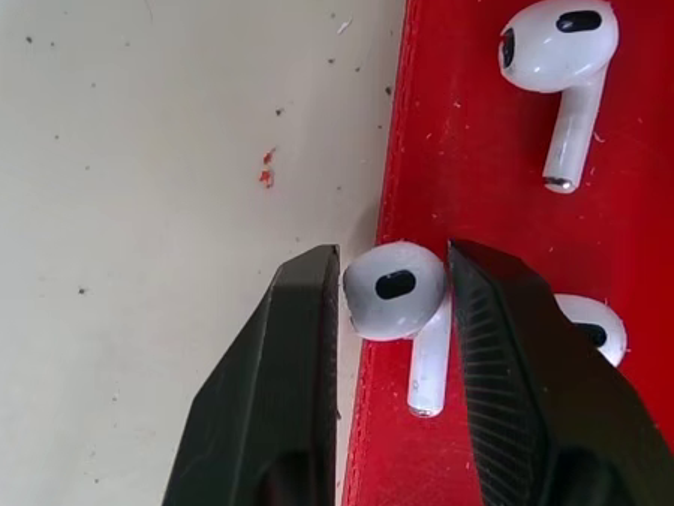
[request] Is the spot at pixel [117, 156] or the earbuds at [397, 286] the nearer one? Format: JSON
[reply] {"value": "earbuds at [397, 286]"}
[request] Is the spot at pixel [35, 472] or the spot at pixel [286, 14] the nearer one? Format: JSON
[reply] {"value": "spot at pixel [286, 14]"}
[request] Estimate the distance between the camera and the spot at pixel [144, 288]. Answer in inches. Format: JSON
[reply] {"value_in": 5.3}
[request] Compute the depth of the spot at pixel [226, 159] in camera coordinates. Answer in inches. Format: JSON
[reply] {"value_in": 5.1}
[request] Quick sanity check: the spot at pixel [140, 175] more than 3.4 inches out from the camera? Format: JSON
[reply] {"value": true}
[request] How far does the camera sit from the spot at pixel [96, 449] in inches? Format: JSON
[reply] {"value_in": 5.6}
